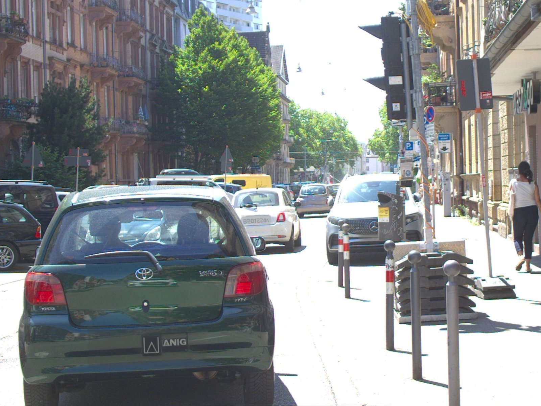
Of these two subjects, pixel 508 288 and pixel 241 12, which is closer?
pixel 508 288

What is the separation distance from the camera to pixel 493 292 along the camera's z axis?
14570mm

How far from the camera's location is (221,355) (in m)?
7.03

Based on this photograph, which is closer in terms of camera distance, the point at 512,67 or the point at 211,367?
the point at 211,367

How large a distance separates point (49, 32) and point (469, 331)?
53805 mm

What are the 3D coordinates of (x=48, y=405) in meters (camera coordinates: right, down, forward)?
(-1.38, 1.25, 7.19)

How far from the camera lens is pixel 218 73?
261 ft

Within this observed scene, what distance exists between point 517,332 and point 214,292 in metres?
4.47

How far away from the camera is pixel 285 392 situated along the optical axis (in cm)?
845

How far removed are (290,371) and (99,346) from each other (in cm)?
278

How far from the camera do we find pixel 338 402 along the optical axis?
808cm

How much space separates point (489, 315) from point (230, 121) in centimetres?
6785

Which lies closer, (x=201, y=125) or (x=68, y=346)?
(x=68, y=346)

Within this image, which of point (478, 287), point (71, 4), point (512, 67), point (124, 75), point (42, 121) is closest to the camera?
point (478, 287)

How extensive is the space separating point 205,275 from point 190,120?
72209 millimetres

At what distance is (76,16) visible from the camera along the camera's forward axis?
6734cm

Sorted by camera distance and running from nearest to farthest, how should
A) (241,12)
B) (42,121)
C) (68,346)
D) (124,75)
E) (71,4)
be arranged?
1. (68,346)
2. (241,12)
3. (42,121)
4. (71,4)
5. (124,75)

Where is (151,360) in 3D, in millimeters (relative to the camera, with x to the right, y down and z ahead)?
(-708, 933, 6945)

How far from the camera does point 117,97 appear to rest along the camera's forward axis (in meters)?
77.8

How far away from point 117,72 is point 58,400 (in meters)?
68.3

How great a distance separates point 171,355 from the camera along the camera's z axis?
23.0ft

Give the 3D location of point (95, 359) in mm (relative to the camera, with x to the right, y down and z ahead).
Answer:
(-1045, 929, 6952)

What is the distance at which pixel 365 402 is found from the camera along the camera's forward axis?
25.9 ft
